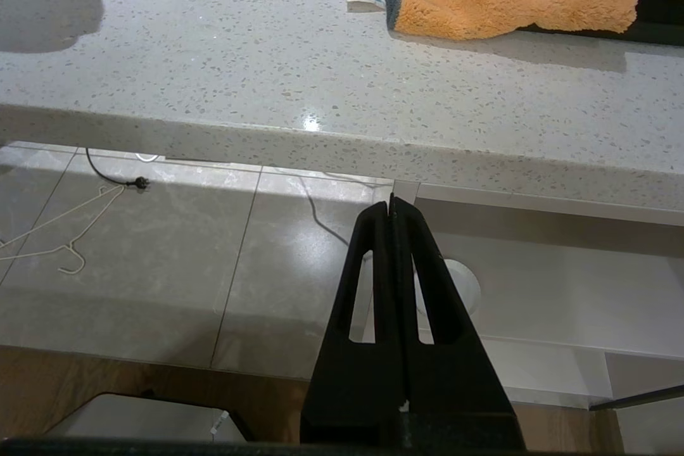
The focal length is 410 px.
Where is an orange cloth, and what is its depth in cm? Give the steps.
Pixel: (456, 19)
Edge pixels: (387, 19), (634, 19)
Apparent span = 634 - 387 = 247 px
True span: about 17.3 cm
Distance = focal length * true span / apparent span = 410 * 17.3 / 247 = 28.7 cm
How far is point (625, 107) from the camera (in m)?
0.277
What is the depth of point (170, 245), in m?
1.163
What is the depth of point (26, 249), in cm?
114.9
